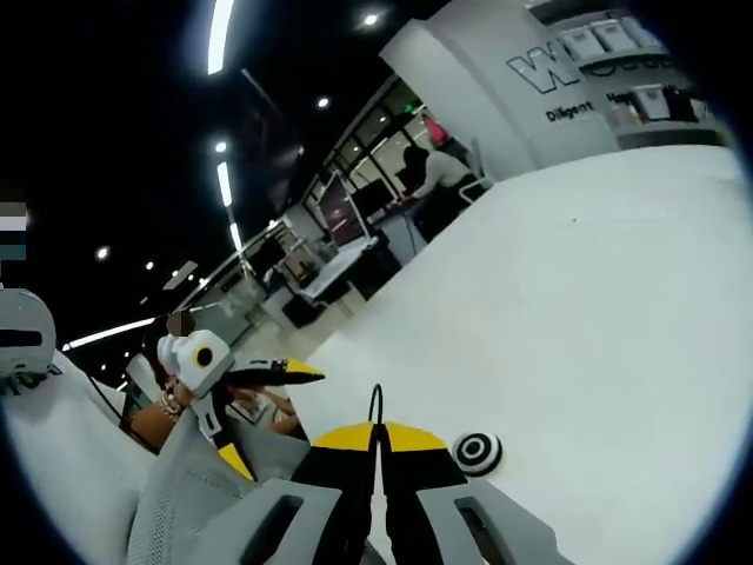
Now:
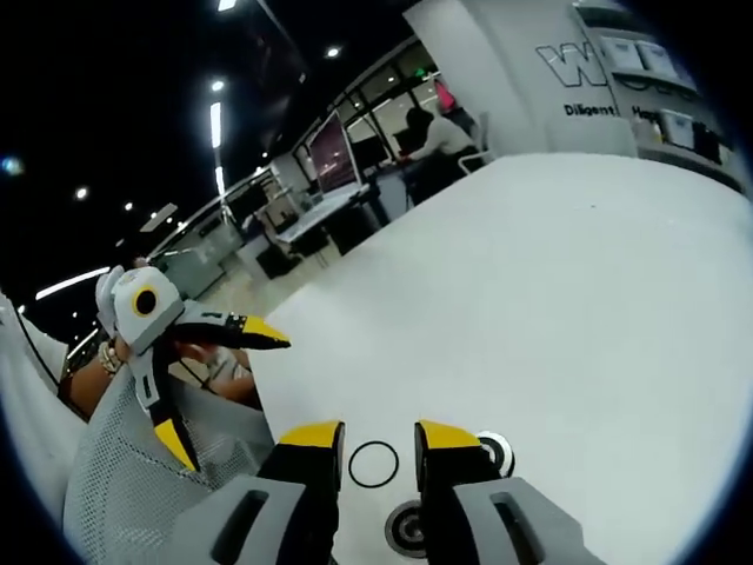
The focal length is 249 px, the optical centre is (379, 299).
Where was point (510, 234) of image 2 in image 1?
[503, 264]
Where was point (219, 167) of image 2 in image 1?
[233, 224]
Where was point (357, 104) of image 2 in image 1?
[355, 148]
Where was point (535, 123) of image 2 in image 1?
[524, 137]
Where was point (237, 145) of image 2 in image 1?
[247, 202]
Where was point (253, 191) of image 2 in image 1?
[269, 244]
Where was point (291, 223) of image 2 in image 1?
[312, 277]
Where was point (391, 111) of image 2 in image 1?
[389, 150]
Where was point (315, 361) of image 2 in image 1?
[351, 395]
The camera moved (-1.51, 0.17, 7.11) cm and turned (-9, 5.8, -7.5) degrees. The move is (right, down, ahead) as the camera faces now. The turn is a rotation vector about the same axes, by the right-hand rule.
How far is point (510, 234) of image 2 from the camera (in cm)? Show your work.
Same point in image 1: (503, 264)
Lens distortion: too large to triangulate
Depth ≈ 35.1 cm
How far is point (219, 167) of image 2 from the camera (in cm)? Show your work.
Same point in image 1: (233, 224)
Lens distortion: too large to triangulate
Depth ≈ 344.6 cm
